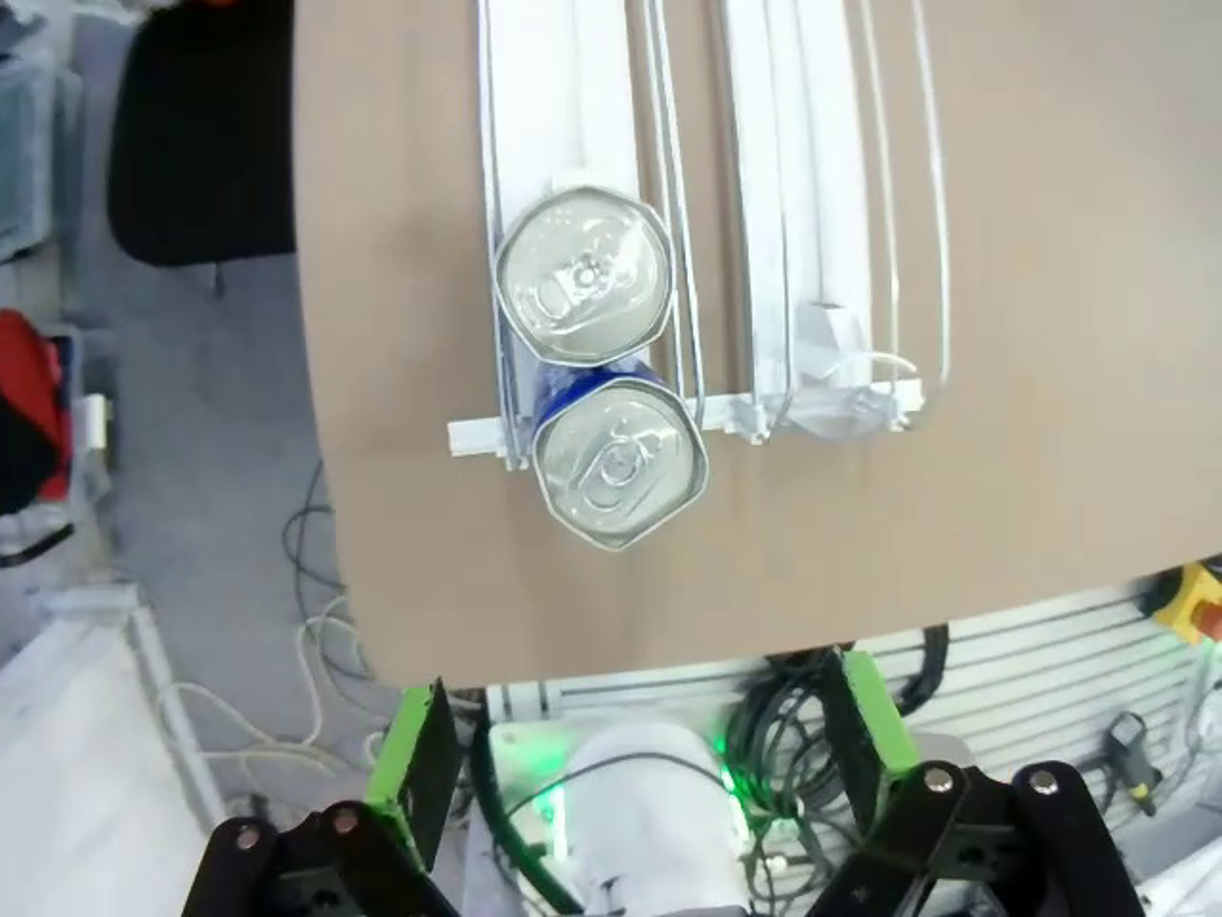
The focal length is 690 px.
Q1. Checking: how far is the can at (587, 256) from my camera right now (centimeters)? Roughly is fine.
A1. 18

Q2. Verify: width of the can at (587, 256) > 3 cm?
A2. yes

